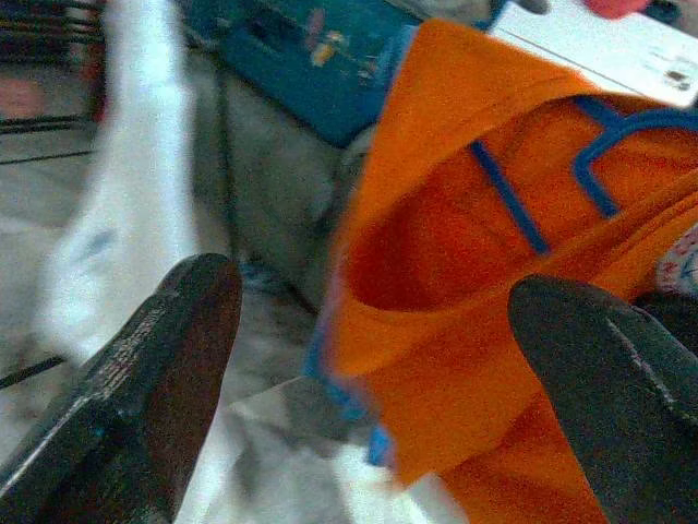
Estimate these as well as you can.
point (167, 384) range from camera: 64 millimetres
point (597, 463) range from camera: 74 millimetres
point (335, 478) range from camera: 818 millimetres
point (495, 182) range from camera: 310 millimetres
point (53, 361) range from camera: 760 millimetres
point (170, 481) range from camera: 68 millimetres
